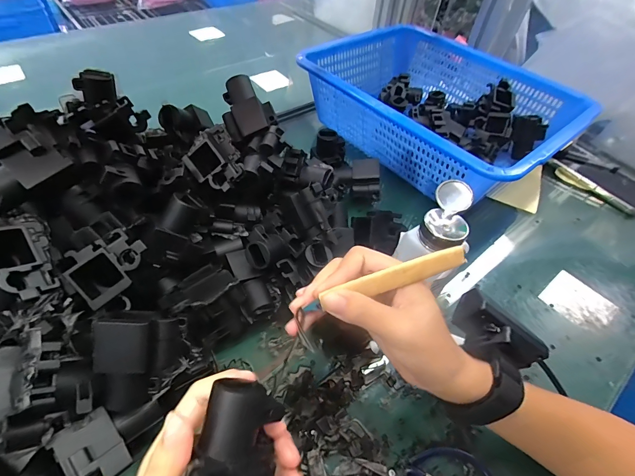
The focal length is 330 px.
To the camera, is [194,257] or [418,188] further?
[418,188]

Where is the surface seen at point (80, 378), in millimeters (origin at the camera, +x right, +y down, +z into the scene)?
(-175, 104, 241)

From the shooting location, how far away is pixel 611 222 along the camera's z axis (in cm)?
56.3

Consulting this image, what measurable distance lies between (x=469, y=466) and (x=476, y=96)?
0.57 m

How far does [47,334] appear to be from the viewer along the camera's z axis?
23.5 cm

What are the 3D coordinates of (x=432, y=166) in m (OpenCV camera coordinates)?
(0.156, -0.096, 0.442)

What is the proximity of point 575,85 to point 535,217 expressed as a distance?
0.30 meters

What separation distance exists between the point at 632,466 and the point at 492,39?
0.66 m

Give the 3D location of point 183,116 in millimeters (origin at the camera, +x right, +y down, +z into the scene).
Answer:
(-159, -145, 390)

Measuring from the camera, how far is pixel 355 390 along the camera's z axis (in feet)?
1.04

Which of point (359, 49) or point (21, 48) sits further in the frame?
point (21, 48)

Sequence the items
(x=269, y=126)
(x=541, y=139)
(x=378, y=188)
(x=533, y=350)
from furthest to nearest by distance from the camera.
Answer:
(x=541, y=139) > (x=378, y=188) > (x=269, y=126) > (x=533, y=350)

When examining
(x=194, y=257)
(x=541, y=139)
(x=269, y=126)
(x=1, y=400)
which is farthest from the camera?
(x=541, y=139)

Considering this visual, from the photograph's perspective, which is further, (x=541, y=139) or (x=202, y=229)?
(x=541, y=139)

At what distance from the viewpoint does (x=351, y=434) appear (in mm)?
293

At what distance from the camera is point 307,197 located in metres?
0.34

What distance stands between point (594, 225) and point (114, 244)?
29.38 inches

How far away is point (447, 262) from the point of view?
0.685ft

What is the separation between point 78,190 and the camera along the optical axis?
0.30 metres

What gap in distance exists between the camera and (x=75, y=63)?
0.85 metres

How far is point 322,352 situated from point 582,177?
52.3 centimetres

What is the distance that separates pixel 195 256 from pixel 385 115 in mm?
310

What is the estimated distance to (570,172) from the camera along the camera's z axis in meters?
0.56
